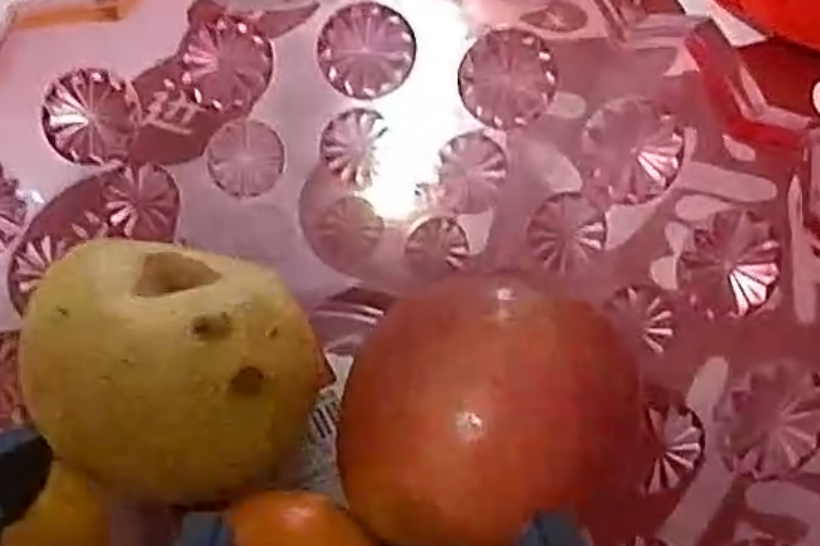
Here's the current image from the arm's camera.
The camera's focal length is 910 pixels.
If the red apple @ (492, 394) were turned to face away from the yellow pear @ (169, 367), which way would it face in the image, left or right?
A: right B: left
A
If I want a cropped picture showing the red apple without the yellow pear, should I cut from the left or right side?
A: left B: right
A
